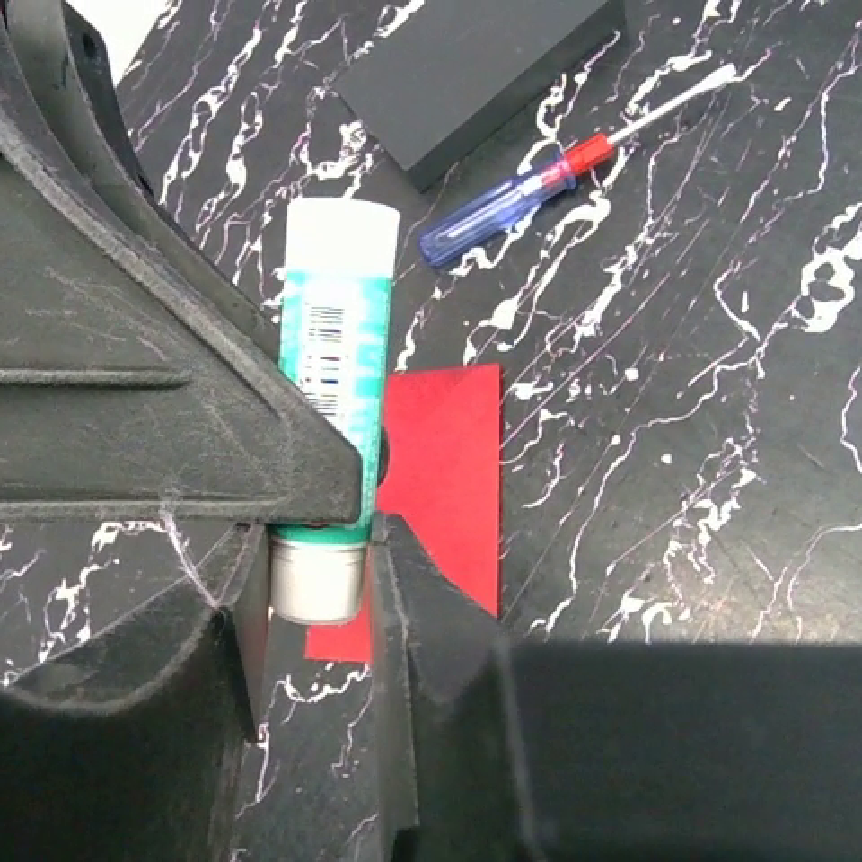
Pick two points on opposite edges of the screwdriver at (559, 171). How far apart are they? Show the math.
Real size ≈ 19.6 cm
Opposite edges: (423, 258), (726, 65)
Size in pixels = √((726 - 423)² + (258 - 65)²) = 359 px
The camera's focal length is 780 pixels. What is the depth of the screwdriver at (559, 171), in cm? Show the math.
Depth = focal length · real size / size in pixels = 780 · 19.6 / 359 = 42.6 cm
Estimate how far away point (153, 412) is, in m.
0.13
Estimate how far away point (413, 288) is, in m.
0.47
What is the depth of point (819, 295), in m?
0.38
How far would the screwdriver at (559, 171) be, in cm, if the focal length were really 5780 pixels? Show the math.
Depth = focal length · real size / size in pixels = 5780 · 19.6 / 359 = 315.6 cm
